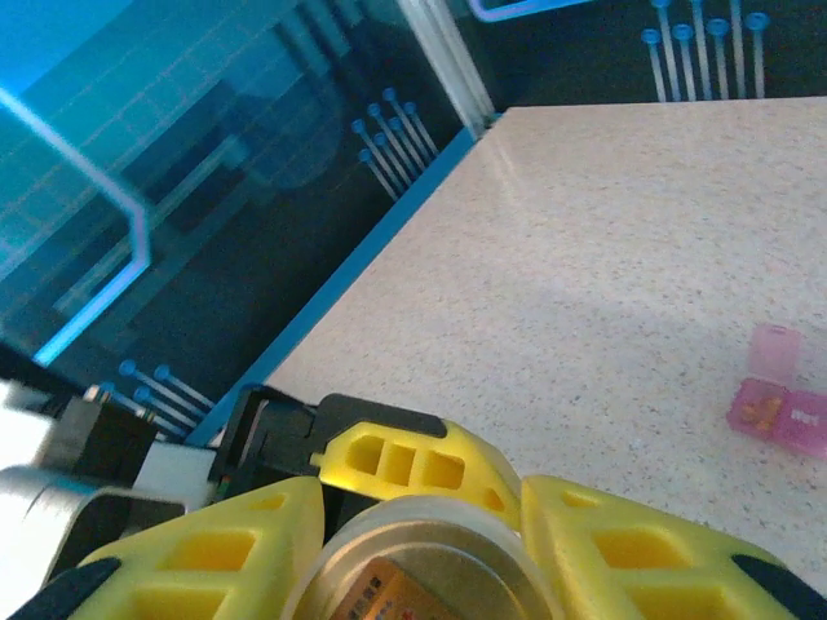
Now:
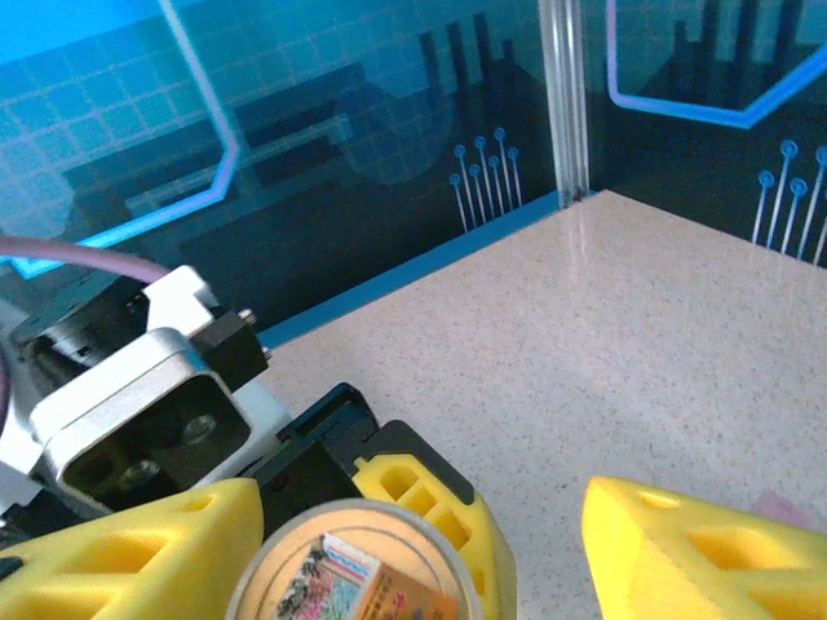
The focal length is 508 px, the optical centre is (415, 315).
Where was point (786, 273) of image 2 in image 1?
[702, 117]
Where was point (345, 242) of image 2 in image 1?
[286, 257]
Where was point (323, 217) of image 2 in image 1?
[255, 242]
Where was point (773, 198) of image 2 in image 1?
[663, 52]
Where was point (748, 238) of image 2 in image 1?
[656, 99]
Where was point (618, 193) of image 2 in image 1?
[522, 105]
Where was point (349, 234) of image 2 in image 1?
[287, 248]
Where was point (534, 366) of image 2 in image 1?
[507, 299]
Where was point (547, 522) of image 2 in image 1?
[574, 437]
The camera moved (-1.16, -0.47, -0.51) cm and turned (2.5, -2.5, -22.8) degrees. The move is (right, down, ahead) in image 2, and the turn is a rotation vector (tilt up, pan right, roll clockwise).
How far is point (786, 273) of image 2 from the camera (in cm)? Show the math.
In image 1: (702, 117)
Lens distortion: small
Without the rotation = (702, 117) rotated by (-2.5, 2.5, 22.8) degrees = (780, 269)
Parallax in x = 780 − 786 = -6 px, too small to triangulate
Depth ≈ 57.2 cm
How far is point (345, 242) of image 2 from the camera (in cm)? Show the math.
In image 1: (286, 257)
Lens distortion: small
Without the rotation = (286, 257) rotated by (-2.5, 2.5, 22.8) degrees = (337, 239)
Parallax in x = 337 − 345 = -8 px, too small to triangulate
Depth ≈ 75.9 cm
